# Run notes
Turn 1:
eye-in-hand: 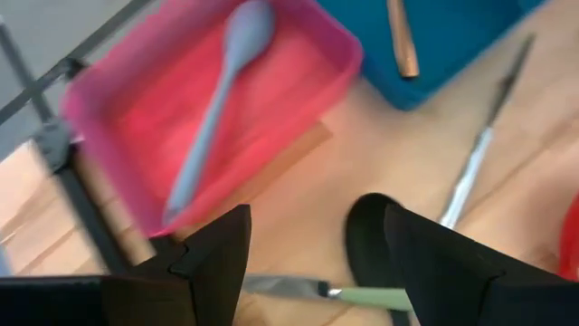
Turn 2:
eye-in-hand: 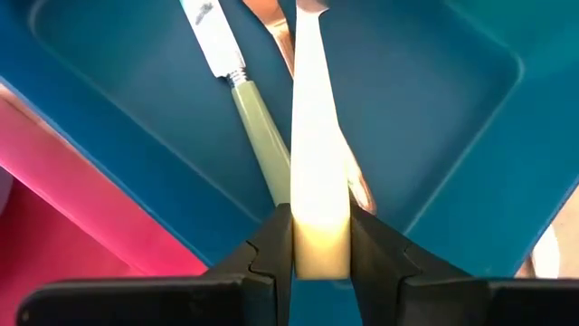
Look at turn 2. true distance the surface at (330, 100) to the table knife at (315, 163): 2.6 centimetres.
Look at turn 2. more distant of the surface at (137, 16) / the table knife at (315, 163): The surface at (137, 16).
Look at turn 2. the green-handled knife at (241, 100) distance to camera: 14.6 centimetres.
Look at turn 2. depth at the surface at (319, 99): 10.5 centimetres.
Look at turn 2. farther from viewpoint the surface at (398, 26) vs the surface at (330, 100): The surface at (398, 26).
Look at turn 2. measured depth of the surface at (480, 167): 14.4 centimetres.
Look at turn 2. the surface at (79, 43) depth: 15.2 centimetres.
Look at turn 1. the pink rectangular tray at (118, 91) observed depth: 33.8 centimetres.
